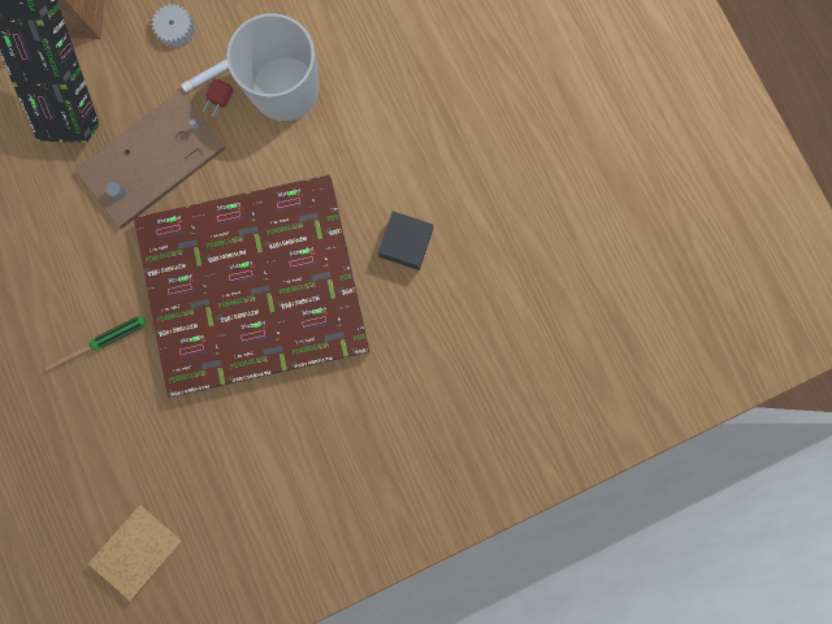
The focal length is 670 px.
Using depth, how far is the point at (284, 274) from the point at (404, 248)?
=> ~15 cm
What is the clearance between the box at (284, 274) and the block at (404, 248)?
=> ~4 cm
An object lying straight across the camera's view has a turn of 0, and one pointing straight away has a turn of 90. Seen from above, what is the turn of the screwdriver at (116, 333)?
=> ~27 degrees
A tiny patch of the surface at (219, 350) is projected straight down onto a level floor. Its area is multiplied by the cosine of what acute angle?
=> ~0 degrees
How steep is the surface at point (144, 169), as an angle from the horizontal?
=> ~0 degrees
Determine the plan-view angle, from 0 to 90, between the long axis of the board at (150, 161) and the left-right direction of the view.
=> ~39 degrees
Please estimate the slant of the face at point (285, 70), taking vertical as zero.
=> ~90 degrees
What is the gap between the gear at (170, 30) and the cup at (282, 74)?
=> ~9 cm
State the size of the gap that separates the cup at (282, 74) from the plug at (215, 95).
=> ~2 cm
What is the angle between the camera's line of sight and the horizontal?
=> ~84 degrees
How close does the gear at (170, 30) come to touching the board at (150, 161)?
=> ~6 cm
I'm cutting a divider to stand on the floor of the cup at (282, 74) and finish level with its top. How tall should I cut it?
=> ~9 cm
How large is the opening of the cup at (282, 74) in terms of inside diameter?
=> ~9 cm
